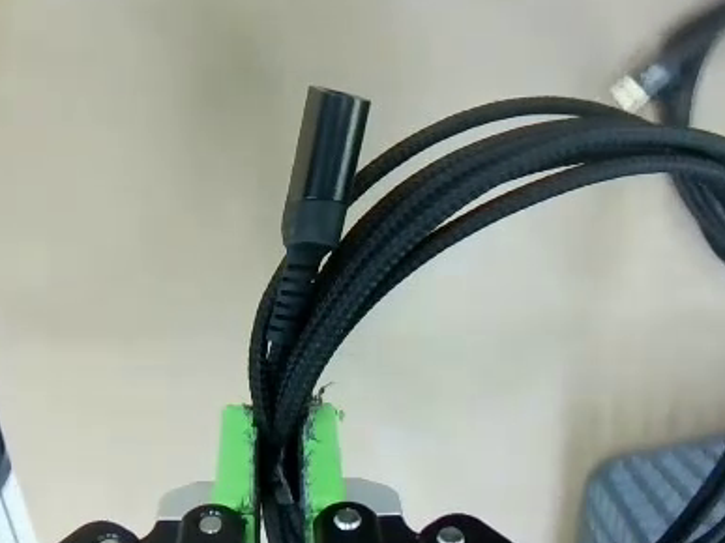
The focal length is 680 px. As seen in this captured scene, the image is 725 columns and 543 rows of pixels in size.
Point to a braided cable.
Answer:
(474,171)

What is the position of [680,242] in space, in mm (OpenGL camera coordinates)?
(158, 14, -311)

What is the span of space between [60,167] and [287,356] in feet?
0.656

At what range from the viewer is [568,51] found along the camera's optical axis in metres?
0.287

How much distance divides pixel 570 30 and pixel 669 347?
16.4cm

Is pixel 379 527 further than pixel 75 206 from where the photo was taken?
No

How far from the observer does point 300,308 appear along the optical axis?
0.140m

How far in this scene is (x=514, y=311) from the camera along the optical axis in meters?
0.315

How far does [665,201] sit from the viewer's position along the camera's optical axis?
0.306 m

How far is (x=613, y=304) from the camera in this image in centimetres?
31.7

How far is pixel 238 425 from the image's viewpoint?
0.466ft

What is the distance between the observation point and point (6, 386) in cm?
31.3

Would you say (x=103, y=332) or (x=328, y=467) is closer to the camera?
(x=328, y=467)

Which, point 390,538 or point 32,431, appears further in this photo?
point 32,431

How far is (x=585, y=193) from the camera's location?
0.993ft

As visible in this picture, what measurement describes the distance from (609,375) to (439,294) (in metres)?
0.100

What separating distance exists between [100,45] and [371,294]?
0.683 ft

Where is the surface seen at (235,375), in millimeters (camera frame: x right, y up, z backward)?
(-60, -50, -316)
